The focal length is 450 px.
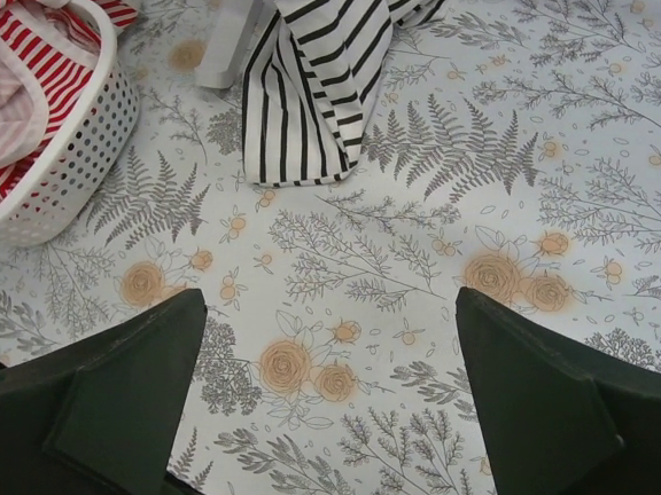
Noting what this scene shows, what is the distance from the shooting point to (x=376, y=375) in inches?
13.27

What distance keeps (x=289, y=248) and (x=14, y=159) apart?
23.8 centimetres

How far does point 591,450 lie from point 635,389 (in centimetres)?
1.2

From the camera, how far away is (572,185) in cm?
35.3

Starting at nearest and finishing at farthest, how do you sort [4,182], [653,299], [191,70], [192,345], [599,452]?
[599,452], [192,345], [653,299], [4,182], [191,70]

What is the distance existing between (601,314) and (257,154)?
0.977 ft

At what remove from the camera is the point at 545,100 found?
37.8cm

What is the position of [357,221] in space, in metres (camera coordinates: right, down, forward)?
(0.022, -0.021, 0.375)

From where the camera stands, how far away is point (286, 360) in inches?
13.84

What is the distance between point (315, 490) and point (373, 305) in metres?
0.14

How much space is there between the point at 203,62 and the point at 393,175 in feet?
0.69

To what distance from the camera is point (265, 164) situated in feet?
1.28

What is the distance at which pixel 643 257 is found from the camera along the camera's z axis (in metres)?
0.33

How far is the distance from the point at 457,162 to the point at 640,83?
16.7cm

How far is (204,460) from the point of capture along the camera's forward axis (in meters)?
0.34

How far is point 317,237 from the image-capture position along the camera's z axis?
0.38 metres

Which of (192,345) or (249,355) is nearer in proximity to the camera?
(192,345)

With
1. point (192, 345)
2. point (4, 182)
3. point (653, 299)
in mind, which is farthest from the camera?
point (4, 182)

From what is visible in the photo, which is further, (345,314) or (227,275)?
(227,275)

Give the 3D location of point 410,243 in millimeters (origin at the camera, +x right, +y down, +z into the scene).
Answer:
(64, -3, 362)

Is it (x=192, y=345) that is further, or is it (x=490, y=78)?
(x=490, y=78)

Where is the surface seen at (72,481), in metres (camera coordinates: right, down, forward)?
(-0.044, 0.040, 0.076)

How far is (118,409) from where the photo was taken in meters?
0.09
